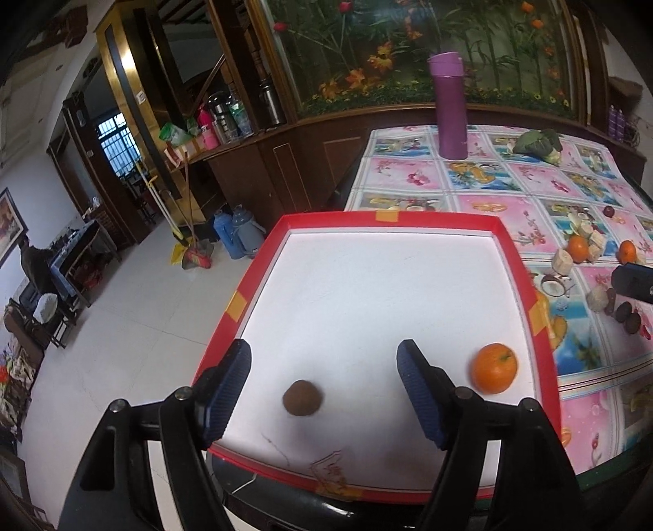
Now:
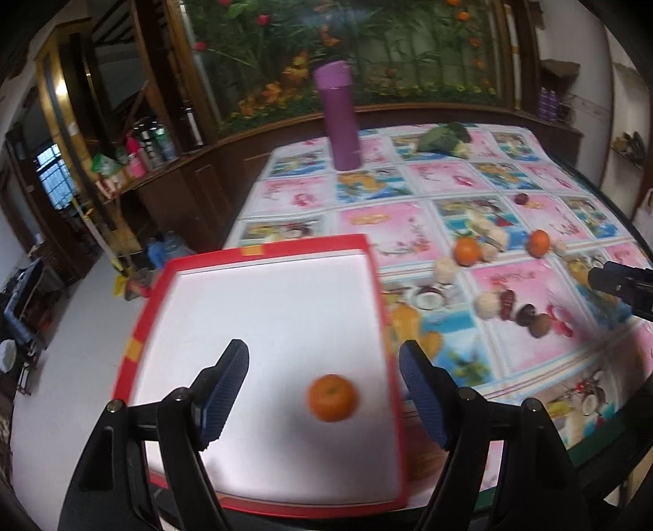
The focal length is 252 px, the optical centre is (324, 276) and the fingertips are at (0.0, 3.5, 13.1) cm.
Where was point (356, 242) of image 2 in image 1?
[491, 224]
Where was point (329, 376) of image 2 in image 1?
[496, 346]
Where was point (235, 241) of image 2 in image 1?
[357, 207]
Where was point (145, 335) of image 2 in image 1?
[253, 292]
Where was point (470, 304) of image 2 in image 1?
[584, 297]
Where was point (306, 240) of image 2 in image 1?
[443, 214]
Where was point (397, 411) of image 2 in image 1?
[551, 383]
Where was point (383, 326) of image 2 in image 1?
[529, 304]
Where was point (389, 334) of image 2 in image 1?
[536, 314]
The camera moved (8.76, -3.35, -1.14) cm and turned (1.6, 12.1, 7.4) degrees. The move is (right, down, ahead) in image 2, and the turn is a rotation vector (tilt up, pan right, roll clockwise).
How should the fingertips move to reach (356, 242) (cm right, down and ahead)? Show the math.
Same point in image 1: (491, 224)
Lens distortion: too large to triangulate
Depth by eye ≈ 28.2 cm
Right of the camera = (x - centre x) × depth / focal length = (356 - 324) × 28.2 / 252 = 3.6 cm
Down from the camera = (y - centre y) × depth / focal length = (242 - 276) × 28.2 / 252 = -3.8 cm
From the fingertips = (right, down, depth) - fingertips = (3.6, -3.8, 28.2) - (0.0, 3.5, 13.1) = (3.6, -7.3, 15.1) cm
Between the fingers? no
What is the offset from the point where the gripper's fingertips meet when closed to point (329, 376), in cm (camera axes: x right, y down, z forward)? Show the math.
Same point in image 1: (496, 346)
Lens distortion: too large to triangulate
Depth by eye ≈ 16.7 cm
Right of the camera ≈ 0.4 cm
Down from the camera ≈ 7.1 cm
From the fingertips = (right, down, depth) - fingertips = (0.4, 7.1, 16.7) - (0.0, 3.5, 13.1) = (0.4, 3.6, 3.6) cm
Between the fingers? no
